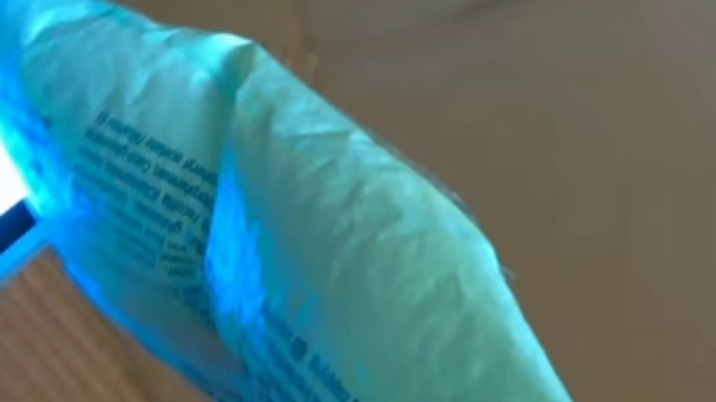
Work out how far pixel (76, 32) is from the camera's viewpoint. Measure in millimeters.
Pixel (76, 32) sits about 90 millimeters away.

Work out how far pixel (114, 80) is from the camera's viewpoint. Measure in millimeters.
Pixel (114, 80) sits about 86 millimeters away.

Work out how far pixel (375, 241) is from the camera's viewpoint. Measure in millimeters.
Pixel (375, 241) sits about 70 millimeters away.

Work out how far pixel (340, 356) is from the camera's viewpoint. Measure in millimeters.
Pixel (340, 356) sits about 66 millimeters away.

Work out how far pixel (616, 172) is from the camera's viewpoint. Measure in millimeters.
Pixel (616, 172) sits about 237 millimeters away.

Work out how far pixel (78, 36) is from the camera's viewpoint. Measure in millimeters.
Pixel (78, 36) sits about 90 millimeters away.

